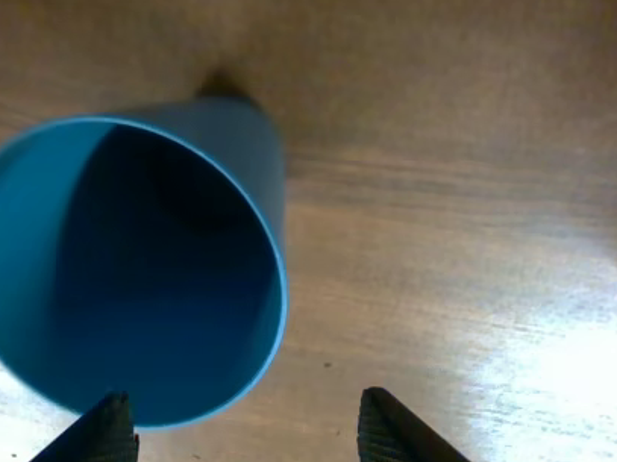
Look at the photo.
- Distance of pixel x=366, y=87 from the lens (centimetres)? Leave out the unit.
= 27
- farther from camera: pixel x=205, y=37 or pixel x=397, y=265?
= pixel x=397, y=265
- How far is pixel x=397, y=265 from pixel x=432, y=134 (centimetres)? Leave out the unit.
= 8
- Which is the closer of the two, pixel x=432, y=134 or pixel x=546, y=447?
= pixel x=432, y=134
